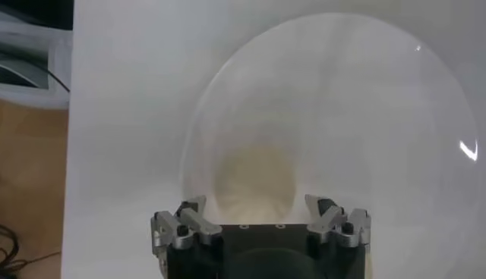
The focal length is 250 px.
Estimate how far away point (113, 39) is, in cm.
22.6
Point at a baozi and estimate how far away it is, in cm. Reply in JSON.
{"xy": [254, 182], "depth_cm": 24.8}
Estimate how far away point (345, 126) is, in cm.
25.9
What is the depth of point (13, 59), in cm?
69.5
